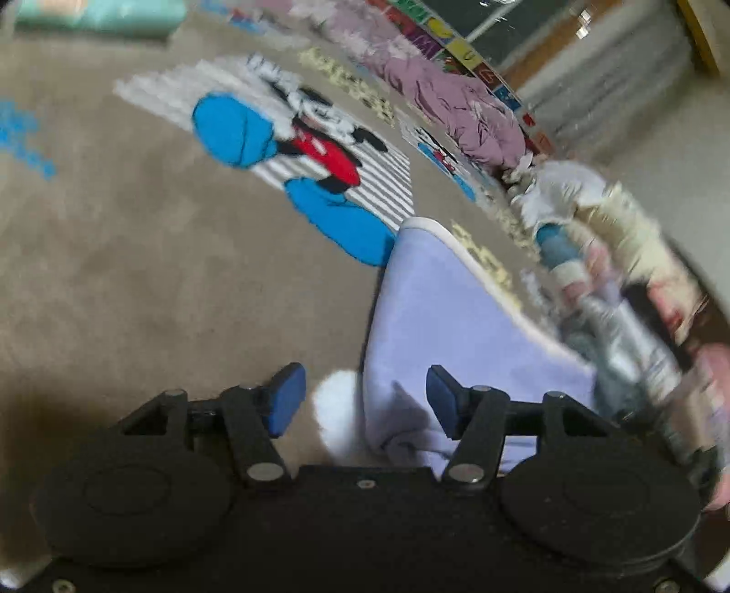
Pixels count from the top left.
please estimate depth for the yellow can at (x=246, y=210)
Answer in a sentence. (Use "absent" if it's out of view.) absent
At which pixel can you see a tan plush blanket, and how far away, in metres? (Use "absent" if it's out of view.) (x=137, y=274), 0.120 metres
